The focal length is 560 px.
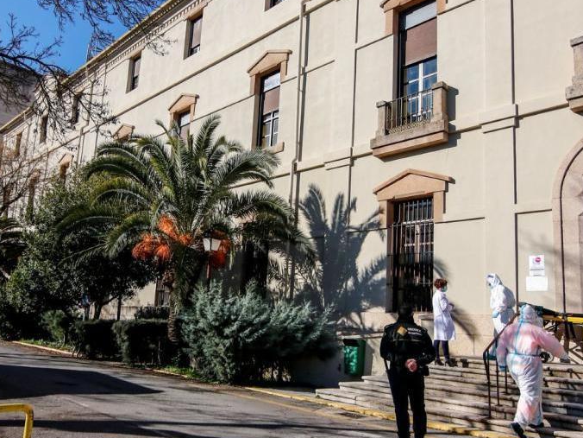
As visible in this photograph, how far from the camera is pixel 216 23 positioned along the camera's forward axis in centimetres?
2030

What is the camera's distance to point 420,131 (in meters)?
13.1

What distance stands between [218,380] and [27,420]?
26.7ft

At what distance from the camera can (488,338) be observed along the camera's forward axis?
11.2 meters

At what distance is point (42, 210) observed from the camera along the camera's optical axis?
65.5ft

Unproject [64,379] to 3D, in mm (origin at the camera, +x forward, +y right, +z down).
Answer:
(10611, -4474, 3155)

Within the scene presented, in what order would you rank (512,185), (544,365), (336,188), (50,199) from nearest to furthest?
(544,365) → (512,185) → (336,188) → (50,199)

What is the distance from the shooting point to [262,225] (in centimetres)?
1453

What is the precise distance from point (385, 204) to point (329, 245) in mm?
1940

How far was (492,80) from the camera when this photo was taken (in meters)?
12.4

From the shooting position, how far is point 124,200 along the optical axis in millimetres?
15524

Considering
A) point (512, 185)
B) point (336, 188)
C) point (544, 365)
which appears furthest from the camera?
point (336, 188)

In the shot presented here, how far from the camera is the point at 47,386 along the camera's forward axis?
952cm

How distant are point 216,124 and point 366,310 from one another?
6436mm

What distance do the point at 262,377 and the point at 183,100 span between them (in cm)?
1176

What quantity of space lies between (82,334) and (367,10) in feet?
40.3

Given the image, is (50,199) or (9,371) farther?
(50,199)

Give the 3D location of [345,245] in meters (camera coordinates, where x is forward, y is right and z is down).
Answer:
(14.32, 1.33, 0.69)

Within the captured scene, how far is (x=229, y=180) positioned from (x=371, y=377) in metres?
6.26

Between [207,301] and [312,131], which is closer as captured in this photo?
[207,301]

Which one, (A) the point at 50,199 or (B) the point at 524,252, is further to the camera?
(A) the point at 50,199

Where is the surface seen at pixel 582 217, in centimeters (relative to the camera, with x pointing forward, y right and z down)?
(1067, 527, -2)

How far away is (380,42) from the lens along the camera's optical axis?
14864mm
